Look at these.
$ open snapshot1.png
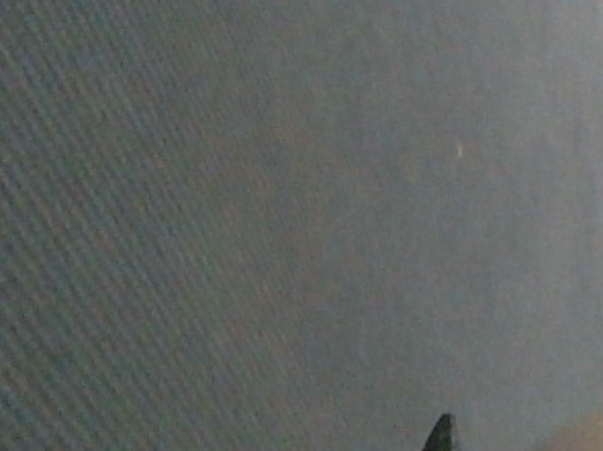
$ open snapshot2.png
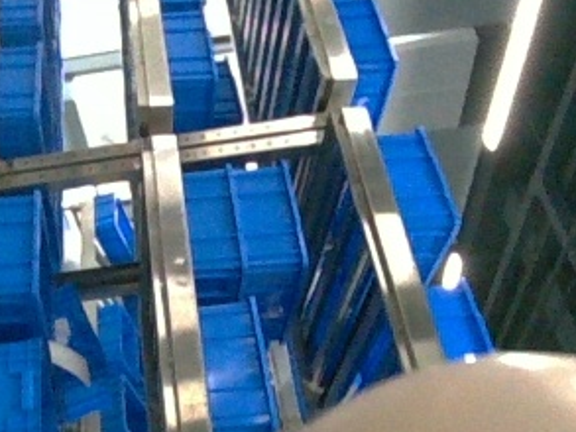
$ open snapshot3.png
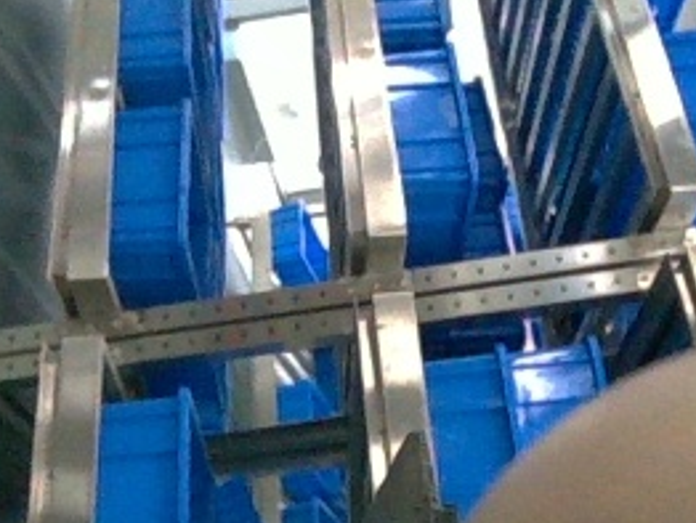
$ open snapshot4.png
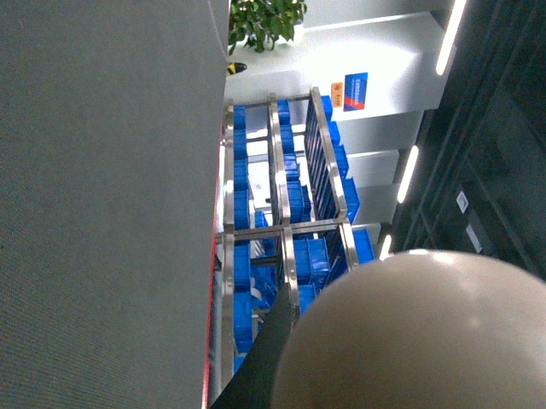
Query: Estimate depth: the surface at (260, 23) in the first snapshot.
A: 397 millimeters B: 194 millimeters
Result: B
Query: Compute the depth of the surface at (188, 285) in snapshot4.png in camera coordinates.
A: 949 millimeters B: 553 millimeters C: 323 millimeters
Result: B
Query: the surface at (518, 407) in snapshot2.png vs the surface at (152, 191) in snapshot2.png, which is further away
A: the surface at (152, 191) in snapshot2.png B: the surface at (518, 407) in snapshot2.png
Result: A
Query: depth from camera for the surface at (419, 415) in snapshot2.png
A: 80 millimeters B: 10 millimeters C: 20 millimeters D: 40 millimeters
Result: A
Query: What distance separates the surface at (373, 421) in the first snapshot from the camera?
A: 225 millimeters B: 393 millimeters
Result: A
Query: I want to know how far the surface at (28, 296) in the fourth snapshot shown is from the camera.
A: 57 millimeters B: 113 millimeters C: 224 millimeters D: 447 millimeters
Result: C
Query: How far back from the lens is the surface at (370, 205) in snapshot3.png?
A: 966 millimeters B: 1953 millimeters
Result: B
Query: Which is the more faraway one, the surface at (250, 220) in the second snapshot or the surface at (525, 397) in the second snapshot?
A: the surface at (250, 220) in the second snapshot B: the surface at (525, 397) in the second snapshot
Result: A
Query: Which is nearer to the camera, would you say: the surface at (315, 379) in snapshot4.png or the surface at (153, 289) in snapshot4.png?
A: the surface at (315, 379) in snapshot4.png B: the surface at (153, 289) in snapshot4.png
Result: A
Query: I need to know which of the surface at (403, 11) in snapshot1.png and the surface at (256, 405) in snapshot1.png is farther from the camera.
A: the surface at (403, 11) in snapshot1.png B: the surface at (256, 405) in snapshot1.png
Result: A
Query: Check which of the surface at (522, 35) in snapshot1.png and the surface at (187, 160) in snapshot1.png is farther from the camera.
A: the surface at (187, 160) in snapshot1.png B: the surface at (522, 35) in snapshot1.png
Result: B
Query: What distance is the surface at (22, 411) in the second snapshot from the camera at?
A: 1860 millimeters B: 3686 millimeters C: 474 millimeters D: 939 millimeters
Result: A
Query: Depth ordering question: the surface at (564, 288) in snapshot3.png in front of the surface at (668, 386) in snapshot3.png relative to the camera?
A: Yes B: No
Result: B
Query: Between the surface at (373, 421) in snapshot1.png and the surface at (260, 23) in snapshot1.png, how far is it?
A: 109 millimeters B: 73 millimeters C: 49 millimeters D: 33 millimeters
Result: A
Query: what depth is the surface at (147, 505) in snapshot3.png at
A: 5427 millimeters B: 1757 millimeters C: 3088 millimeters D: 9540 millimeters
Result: B
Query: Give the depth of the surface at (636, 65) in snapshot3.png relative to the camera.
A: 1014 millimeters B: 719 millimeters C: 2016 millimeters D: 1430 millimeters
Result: C
